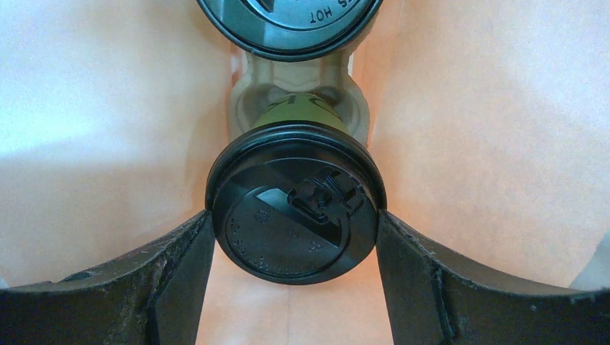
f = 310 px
Q1. From where the camera sits, does pixel [84, 149] lie nearer than pixel [500, 261]? Answer yes or no.
A1. Yes.

Q2. From this vantage point, how far off is pixel [345, 226]? No need to be exact.
A2. The distance between the lens and pixel [345, 226] is 5 in.

Q3. is pixel [418, 320] closer than 8.5 in to the camera
Answer yes or no.
A3. Yes.

Q4. Give me the range from the camera to pixel [319, 131]. No need to be exact.
A4. Pixel [319, 131] appears at a camera distance of 5 in.

Q5. Pixel [362, 182] is how far from the camera? No need to be exact.
A5. In this image, the depth of pixel [362, 182] is roughly 5 in.

Q6. Please estimate how far pixel [500, 261] lies from pixel [356, 249]. No need to be exact.
A6. The distance separating pixel [500, 261] and pixel [356, 249] is roughly 7 in.

Q7. What's the range from the camera to pixel [356, 249]? No need to be exact.
A7. The depth of pixel [356, 249] is 6 in.

Q8. Not the pixel distance, the real one: how far is pixel [319, 131] from pixel [84, 149]? No need to be exact.
A8. The distance from pixel [319, 131] to pixel [84, 149] is 7 in.

